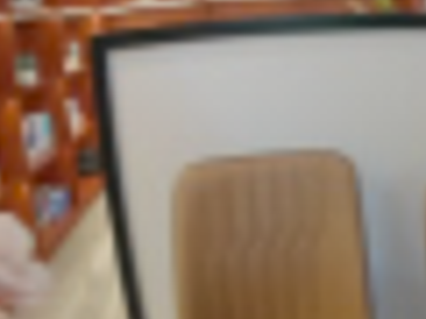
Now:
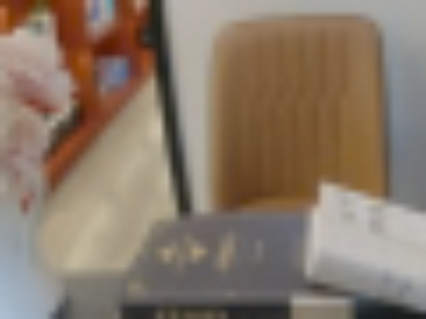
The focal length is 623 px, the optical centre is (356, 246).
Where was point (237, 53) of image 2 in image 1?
[203, 197]
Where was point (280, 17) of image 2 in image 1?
[247, 155]
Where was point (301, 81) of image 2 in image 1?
[274, 226]
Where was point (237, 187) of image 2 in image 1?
out of view
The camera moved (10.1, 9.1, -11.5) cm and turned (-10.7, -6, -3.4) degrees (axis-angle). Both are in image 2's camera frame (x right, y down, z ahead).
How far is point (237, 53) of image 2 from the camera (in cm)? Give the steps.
Same point in image 1: (203, 197)
Lens distortion: too large to triangulate
Depth ≈ 137.7 cm
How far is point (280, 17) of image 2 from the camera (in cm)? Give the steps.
Same point in image 1: (247, 155)
Lens distortion: too large to triangulate
Depth ≈ 139.8 cm
